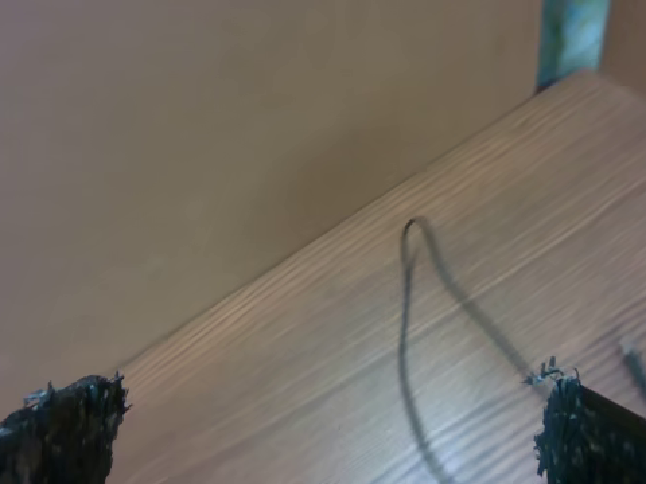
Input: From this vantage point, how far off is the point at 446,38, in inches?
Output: 16.4 inches
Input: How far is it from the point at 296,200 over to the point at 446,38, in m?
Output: 0.222 meters
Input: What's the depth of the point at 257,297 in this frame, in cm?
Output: 52.5 centimeters
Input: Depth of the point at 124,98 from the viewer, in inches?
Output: 13.0 inches
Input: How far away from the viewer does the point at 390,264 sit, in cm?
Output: 48.0 centimeters
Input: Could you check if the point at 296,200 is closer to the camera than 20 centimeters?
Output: No
